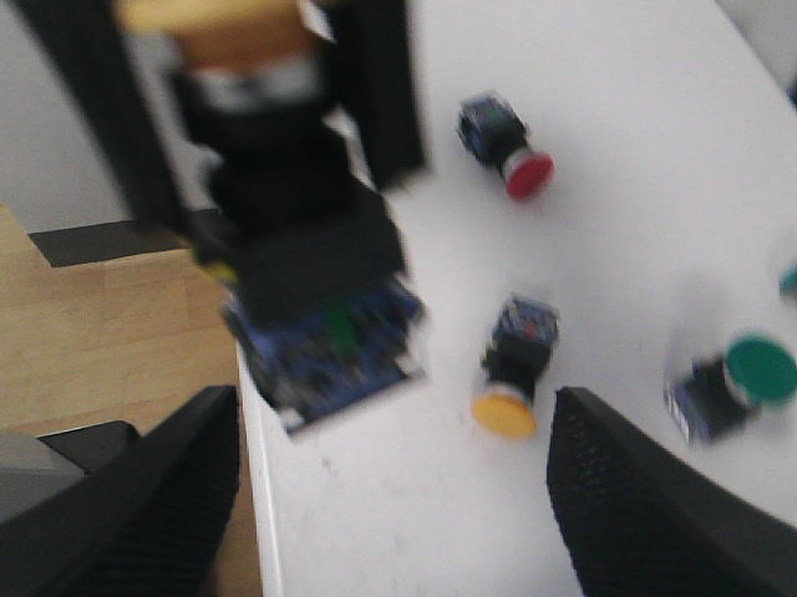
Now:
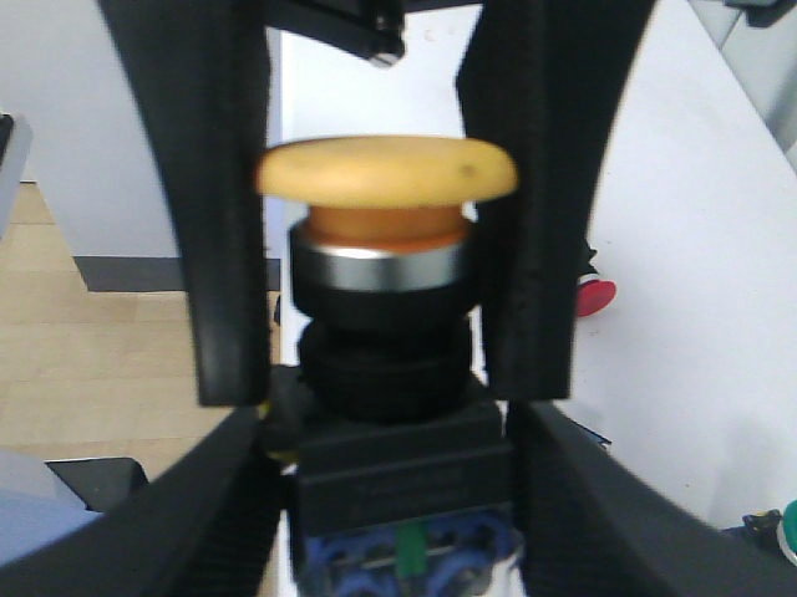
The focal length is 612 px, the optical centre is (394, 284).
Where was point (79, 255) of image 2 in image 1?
[34, 232]
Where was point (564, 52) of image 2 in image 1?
out of view
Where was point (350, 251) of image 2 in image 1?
moved
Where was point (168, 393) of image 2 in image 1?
[152, 355]
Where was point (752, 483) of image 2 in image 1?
[704, 334]
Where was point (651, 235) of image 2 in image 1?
[587, 109]
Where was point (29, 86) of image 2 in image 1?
out of view
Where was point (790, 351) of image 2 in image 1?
[733, 204]
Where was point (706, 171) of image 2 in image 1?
[638, 36]
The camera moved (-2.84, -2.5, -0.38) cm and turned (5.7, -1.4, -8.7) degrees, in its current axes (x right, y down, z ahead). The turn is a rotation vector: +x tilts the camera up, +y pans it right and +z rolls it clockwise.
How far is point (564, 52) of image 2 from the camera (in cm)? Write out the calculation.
In image 1: out of view, so can't triangulate
Depth by eye: about 7.9 cm
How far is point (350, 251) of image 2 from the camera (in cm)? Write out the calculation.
In image 1: it moved, so can't triangulate
Depth by eye: about 8.2 cm
